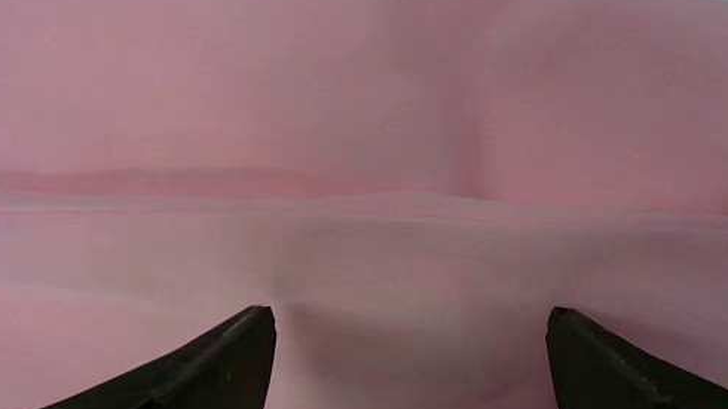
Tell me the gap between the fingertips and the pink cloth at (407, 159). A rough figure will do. 2 in
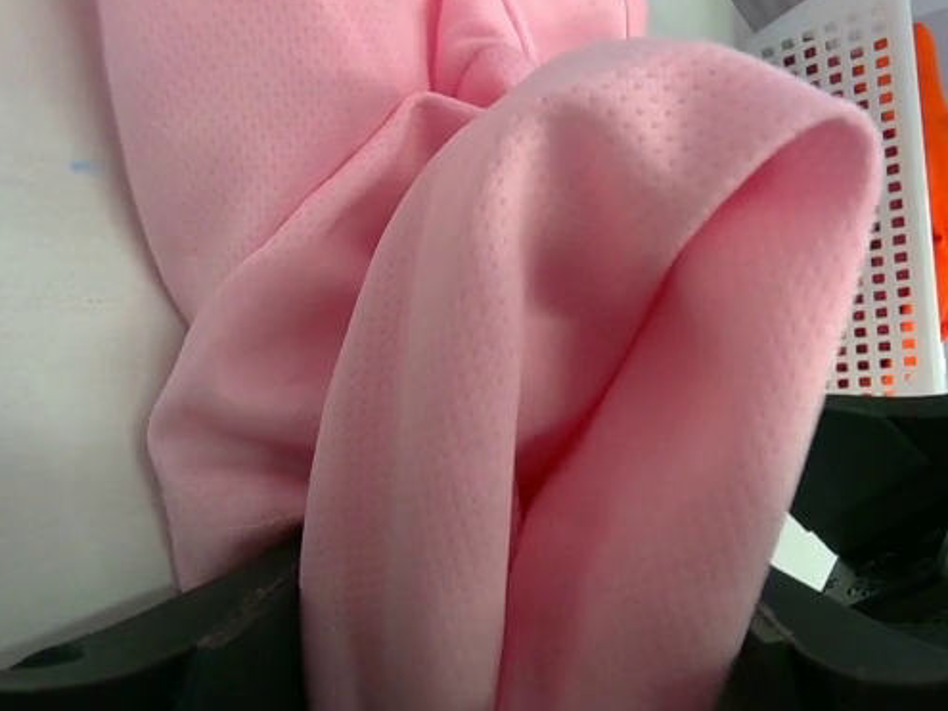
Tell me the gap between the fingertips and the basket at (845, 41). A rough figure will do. 17 in
